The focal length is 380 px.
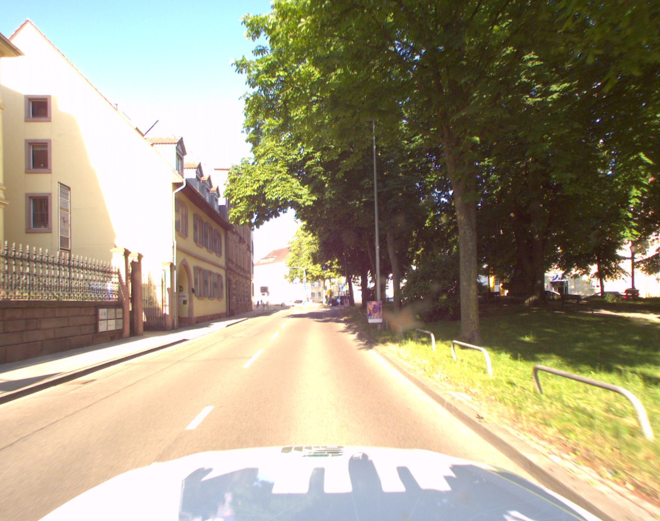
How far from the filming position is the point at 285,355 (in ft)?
32.3

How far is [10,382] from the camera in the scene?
21.9 feet

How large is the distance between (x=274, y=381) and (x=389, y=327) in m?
9.29

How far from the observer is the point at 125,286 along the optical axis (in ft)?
47.4

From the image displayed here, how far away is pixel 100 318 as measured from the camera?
12756 millimetres

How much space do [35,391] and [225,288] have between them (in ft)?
87.1

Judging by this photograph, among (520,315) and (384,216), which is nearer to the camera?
(520,315)

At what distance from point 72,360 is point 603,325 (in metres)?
14.4

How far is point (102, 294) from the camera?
518 inches

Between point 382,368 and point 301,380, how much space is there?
1.98m

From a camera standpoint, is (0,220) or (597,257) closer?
(0,220)

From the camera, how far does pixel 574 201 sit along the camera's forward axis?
21461 millimetres

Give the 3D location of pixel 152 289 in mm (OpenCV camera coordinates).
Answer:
(-9429, 1520, 19714)

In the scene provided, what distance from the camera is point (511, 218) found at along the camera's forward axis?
2159 centimetres

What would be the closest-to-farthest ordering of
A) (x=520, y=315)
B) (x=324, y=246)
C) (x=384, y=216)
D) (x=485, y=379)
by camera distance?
(x=485, y=379) → (x=520, y=315) → (x=384, y=216) → (x=324, y=246)

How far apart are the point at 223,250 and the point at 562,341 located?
27653 mm

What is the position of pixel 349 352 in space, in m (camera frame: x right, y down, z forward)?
(0.49, 2.50, 10.32)

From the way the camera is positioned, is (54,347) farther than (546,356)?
Yes

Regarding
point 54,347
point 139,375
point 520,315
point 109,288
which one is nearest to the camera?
point 139,375

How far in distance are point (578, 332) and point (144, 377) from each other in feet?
35.1

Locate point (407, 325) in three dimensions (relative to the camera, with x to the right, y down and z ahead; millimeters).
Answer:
(3225, 2759, 16347)

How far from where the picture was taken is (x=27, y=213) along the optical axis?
64.5ft

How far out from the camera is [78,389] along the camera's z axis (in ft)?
21.7
